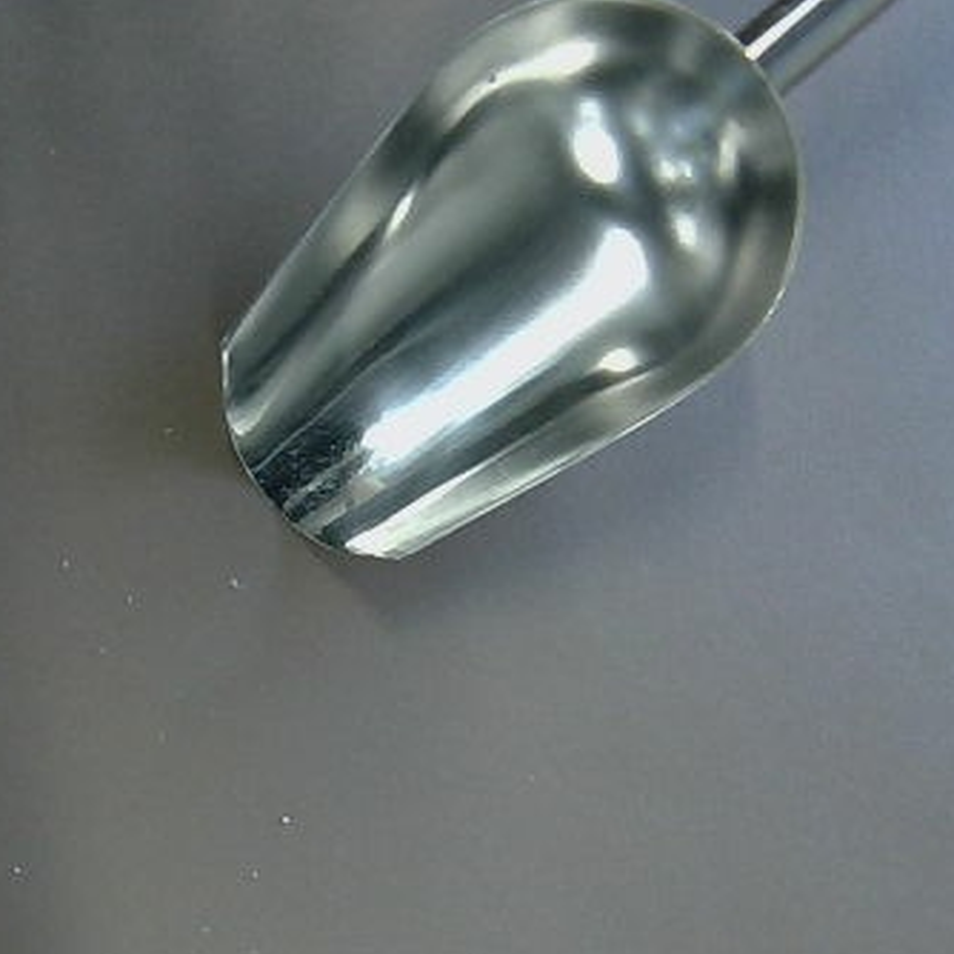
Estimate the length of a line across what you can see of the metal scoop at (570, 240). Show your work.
True span ~ 9.7 cm
Opposite edges: (411, 104), (719, 368)
Span in the image = sqrt((719 - 411)**2 + (368 - 104)**2) = 406 px
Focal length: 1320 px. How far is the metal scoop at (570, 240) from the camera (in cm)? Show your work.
Distance from the camera = focal length * true span / span in the image = 1320 * 9.7 / 406 = 31.5 cm
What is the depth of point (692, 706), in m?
0.349
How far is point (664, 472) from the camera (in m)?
0.348
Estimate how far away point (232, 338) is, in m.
0.327
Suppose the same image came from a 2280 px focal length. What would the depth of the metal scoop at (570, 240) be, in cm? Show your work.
Distance from the camera = focal length * true span / span in the image = 2280 * 9.7 / 406 = 54.5 cm
